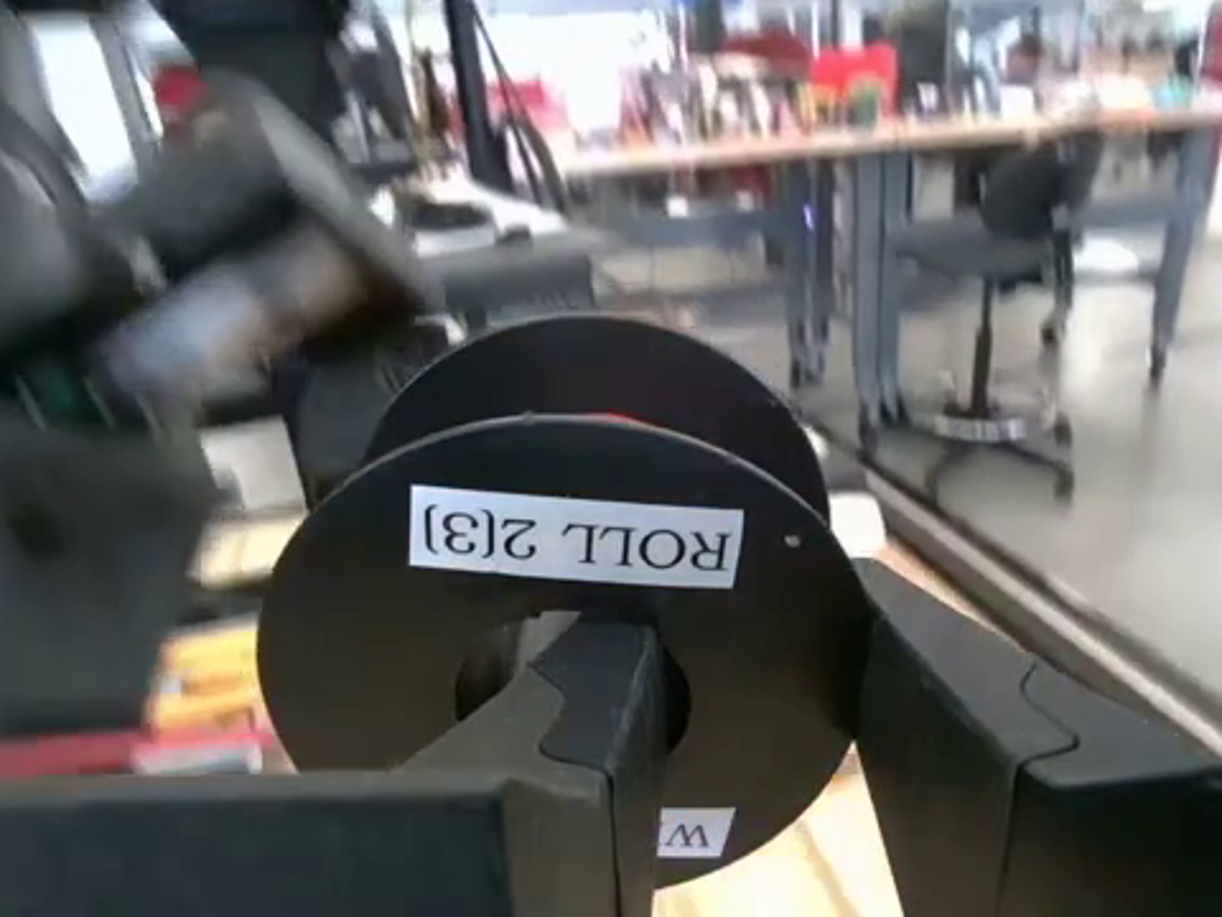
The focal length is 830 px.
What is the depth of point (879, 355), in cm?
285.0
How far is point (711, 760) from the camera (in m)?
0.097
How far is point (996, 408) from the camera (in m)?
2.732
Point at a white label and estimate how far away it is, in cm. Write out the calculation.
Position in the image: (490, 533)
Edges: (412, 526), (739, 552)
Span in pixels = √((739 - 412)² + (552 - 526)²) = 328 px
Real span ≈ 3.4 cm
Distance = focal length × real span / span in pixels = 830 × 3.4 / 328 = 8.6 cm
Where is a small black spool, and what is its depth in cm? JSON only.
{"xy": [375, 622], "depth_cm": 9.0}
